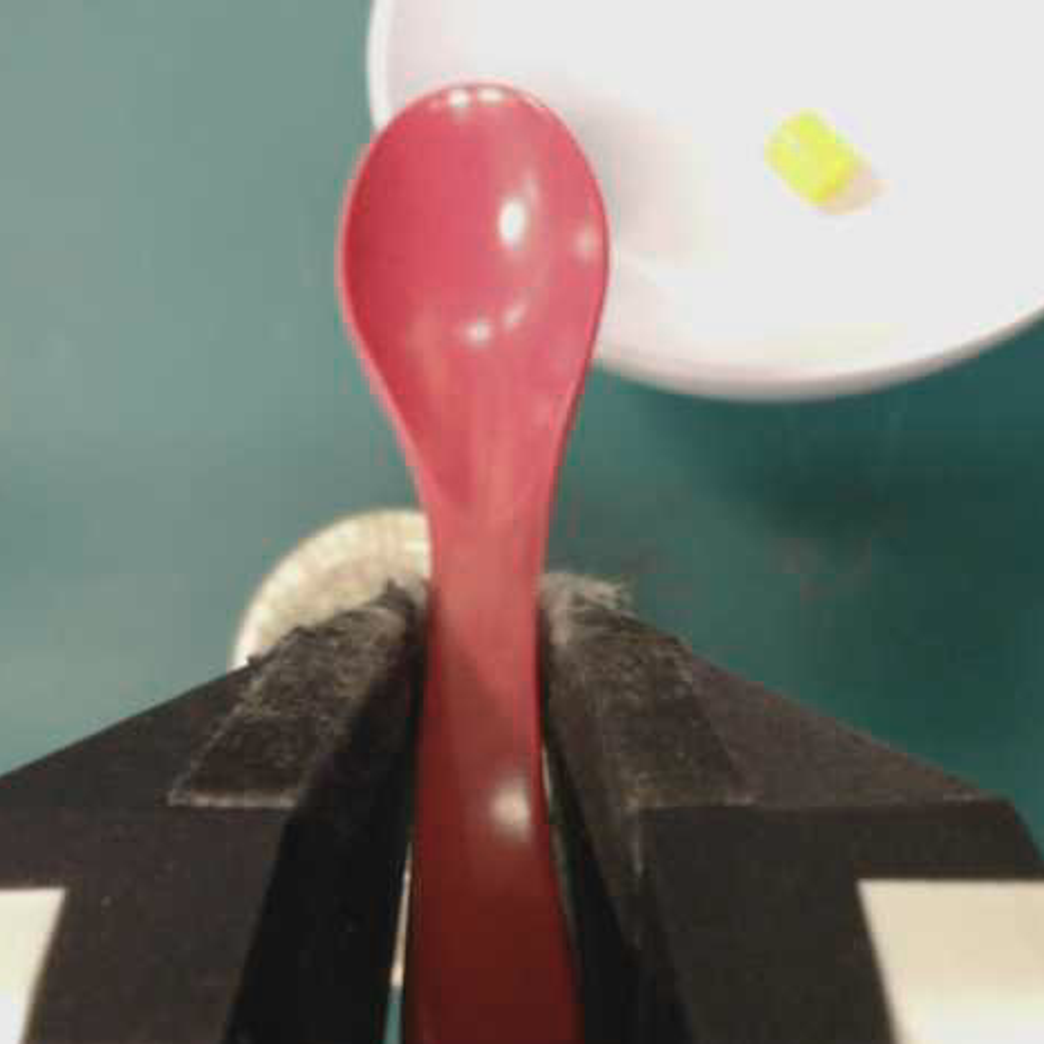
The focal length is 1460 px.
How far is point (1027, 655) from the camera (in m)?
0.283
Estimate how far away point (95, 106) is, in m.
0.371
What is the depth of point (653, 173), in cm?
31.6
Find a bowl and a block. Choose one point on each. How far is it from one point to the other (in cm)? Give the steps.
Bowl: pixel (917, 202), depth ≈ 30.4 cm
Block: pixel (809, 153), depth ≈ 30.0 cm
Difference in the image plane ≈ 2.5 cm
Depth difference = 30.4 − 30.0 = 0.4 cm
Total distance = √(difference in the image plane² + depth difference²) = √(2.5² + 0.4²) = 2.5 cm
